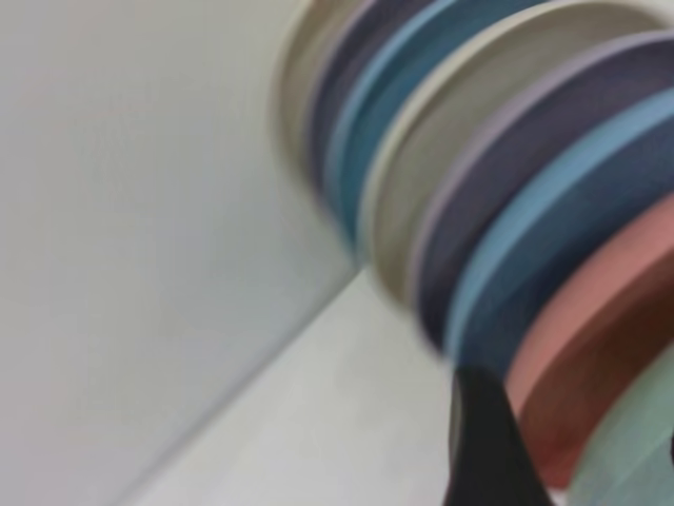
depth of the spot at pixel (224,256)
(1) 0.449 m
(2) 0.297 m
(1)
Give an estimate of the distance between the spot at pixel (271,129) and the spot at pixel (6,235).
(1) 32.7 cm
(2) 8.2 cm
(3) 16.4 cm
(3)
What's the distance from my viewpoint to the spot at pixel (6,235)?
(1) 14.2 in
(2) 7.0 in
(1)
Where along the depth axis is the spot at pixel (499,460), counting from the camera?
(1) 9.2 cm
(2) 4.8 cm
(1)
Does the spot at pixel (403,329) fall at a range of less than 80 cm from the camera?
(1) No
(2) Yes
(2)
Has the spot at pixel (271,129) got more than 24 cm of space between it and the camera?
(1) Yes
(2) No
(1)
